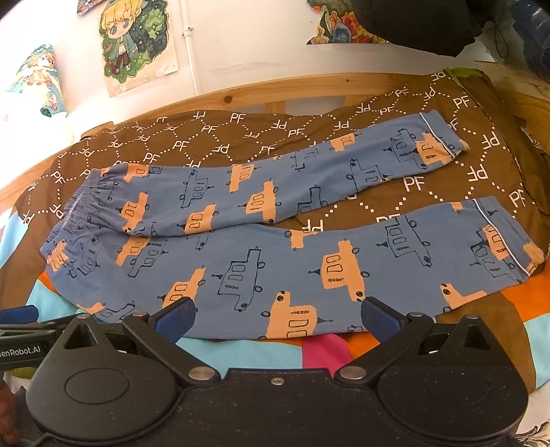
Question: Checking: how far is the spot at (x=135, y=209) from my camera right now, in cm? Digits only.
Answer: 38.0

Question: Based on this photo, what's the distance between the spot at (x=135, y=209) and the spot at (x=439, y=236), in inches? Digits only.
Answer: 17.5

